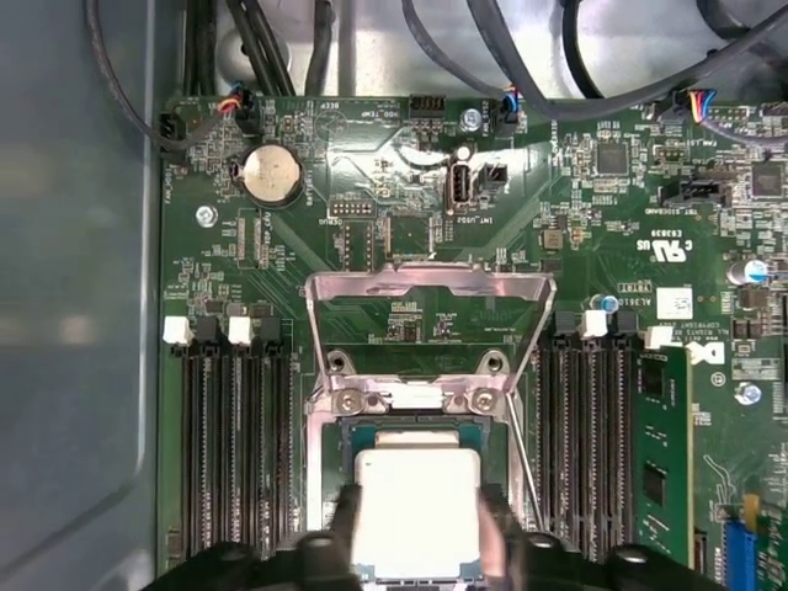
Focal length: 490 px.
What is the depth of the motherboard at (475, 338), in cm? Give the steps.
True size ≈ 14.3 cm
Edge pixels: (470, 511), (482, 100)
Apparent size = sqrt((482 - 470)^2 + (511 - 100)^2) = 411 px
Distance from the camera = focal length * true size / apparent size = 490 * 14.3 / 411 = 17.0 cm
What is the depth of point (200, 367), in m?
0.17
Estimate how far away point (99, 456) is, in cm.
13.9
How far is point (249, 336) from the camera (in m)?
0.15
